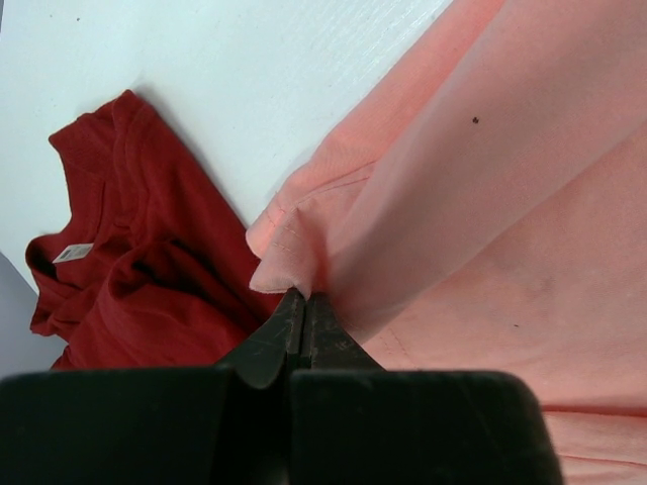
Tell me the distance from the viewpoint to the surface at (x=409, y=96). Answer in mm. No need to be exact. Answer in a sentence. It's about 115 mm away.
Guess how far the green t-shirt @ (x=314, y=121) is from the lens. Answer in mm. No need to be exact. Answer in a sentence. I can't answer that: there isn't a green t-shirt in the photo.
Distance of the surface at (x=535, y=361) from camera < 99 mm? no
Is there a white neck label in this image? yes
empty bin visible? no
